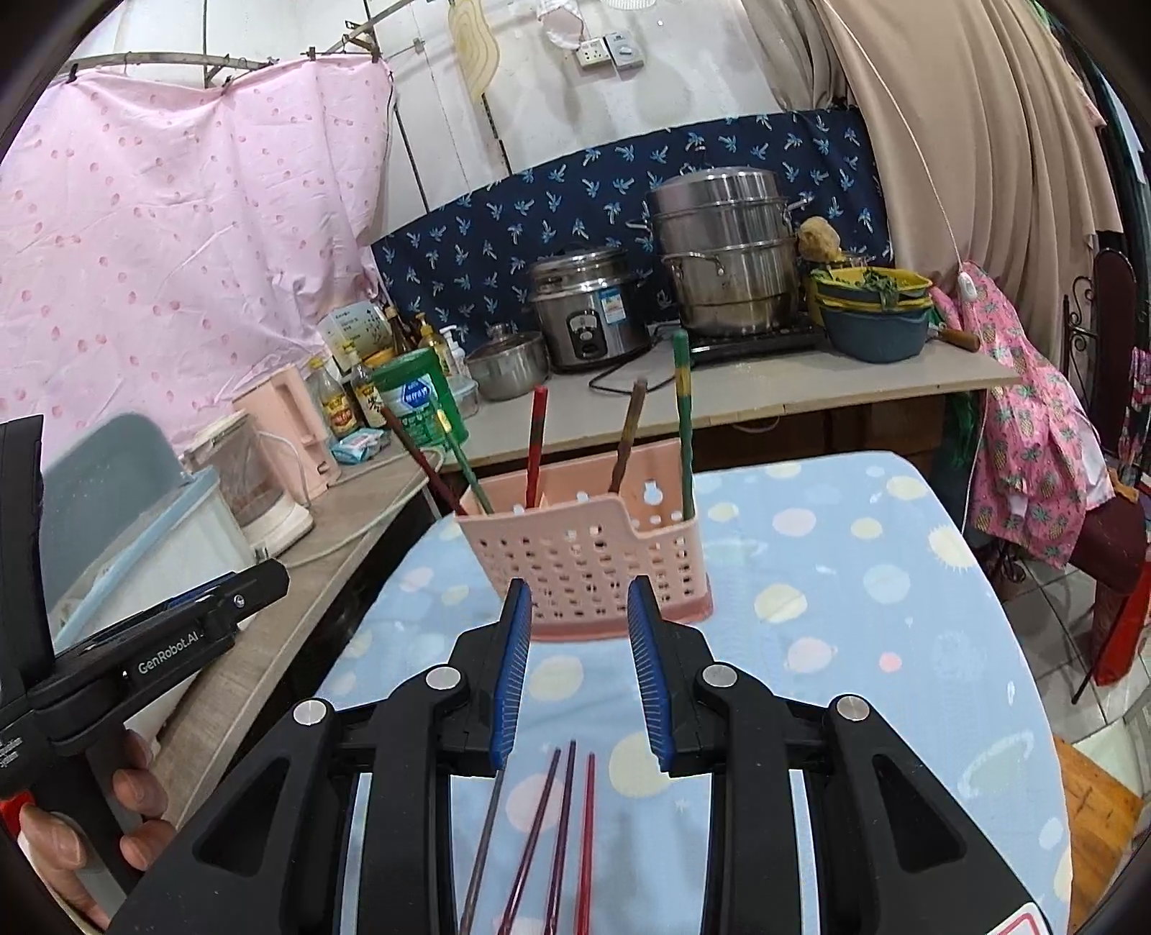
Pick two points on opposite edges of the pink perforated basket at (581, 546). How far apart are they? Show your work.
Real span ≈ 16.0 cm
Opposite edges: (566, 462), (602, 638)
Span in the image = sqrt((602 - 566)^2 + (638 - 462)^2) = 180 px
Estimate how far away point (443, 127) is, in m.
0.987
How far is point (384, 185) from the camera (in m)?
1.091
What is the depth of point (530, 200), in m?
1.005
